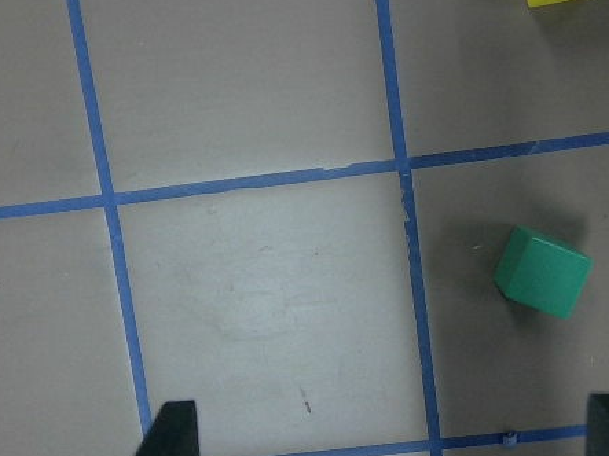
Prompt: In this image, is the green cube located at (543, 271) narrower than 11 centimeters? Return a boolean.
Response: True

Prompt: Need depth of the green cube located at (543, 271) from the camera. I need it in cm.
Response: 46.2

